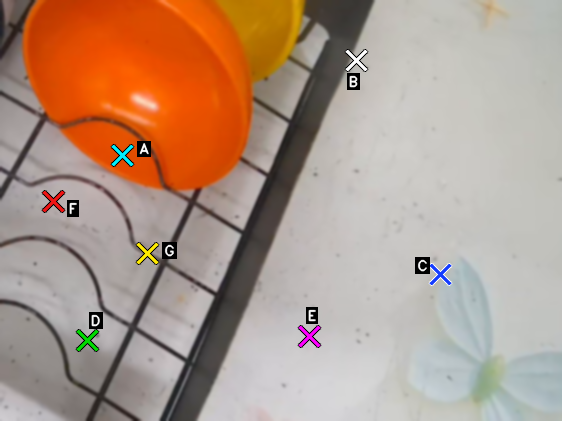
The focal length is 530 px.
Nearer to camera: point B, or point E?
point E
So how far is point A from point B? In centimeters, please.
17.8 cm
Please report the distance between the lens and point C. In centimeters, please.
35.9 cm
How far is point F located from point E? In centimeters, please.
16.1 cm
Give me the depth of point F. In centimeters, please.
26.5 cm
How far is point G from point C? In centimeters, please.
18.4 cm
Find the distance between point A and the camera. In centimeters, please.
27.5 cm
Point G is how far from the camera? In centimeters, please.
26.6 cm
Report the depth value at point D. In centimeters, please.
25.6 cm
